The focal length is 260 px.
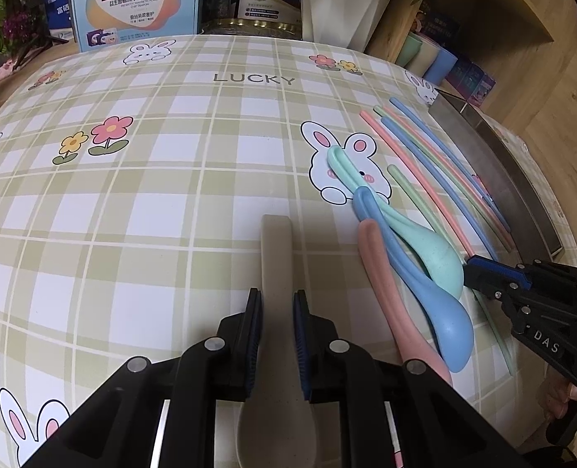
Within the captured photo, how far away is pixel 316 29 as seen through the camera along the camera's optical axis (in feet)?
1.13

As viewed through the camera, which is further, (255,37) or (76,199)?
(255,37)

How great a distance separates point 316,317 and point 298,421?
4.4 centimetres

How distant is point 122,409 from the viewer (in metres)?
0.04

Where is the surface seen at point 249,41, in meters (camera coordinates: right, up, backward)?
(-0.057, 0.299, -0.311)

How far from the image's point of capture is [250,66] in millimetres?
261

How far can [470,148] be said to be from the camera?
25.6cm

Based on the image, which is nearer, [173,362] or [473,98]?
[173,362]

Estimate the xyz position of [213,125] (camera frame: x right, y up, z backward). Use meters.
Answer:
(-0.061, 0.089, -0.191)

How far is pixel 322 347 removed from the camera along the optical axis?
0.08 meters

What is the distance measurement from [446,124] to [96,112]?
0.43 m

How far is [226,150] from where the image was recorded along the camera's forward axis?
0.18m

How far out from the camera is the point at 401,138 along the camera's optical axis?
238 mm

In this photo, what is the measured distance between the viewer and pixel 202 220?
0.480 feet

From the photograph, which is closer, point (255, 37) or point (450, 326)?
point (450, 326)

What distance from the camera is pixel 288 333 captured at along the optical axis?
10.4 cm

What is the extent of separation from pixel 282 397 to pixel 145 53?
16.28 inches

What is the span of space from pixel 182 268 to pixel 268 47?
0.35 metres

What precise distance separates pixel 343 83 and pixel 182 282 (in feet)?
0.99

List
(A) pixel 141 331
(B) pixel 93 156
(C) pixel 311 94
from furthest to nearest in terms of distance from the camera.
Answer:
(C) pixel 311 94, (B) pixel 93 156, (A) pixel 141 331

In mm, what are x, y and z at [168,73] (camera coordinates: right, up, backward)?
(-136, 186, -227)

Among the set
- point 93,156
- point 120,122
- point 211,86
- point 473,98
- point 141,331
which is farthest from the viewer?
point 473,98

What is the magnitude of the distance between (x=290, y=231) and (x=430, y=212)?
131 millimetres
